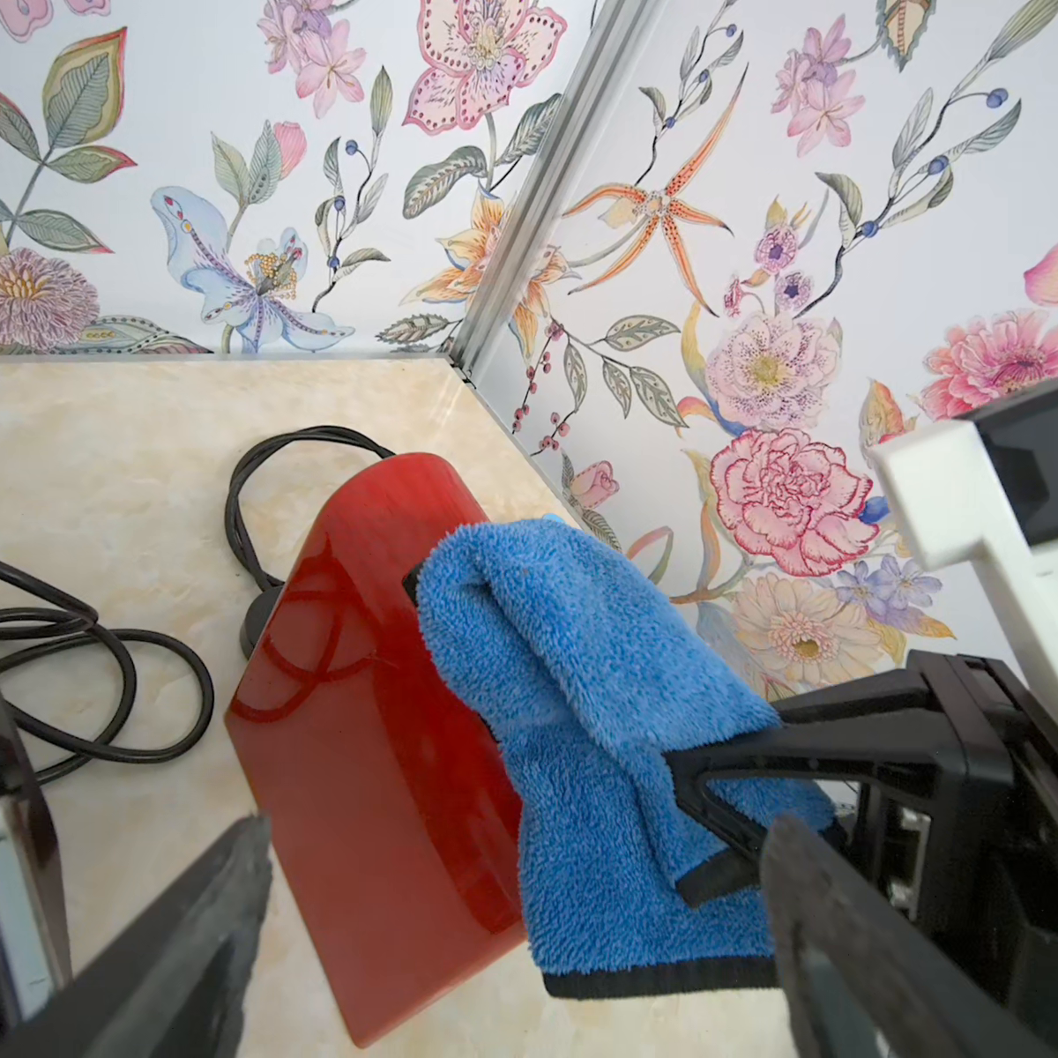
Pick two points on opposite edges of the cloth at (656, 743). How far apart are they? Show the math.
True size ~ 8.1 cm
Endpoints: (516, 792), (769, 704)
Size in the image = sqrt((769 - 516)**2 + (792 - 704)**2) = 268 px
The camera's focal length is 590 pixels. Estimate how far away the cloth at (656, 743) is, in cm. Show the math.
Depth = focal length * true size / size in the image = 590 * 8.1 / 268 = 17.8 cm
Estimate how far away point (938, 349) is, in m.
0.485
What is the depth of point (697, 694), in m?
0.174
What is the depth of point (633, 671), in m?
0.168
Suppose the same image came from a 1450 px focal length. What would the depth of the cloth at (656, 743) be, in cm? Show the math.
Depth = focal length * true size / size in the image = 1450 * 8.1 / 268 = 43.8 cm
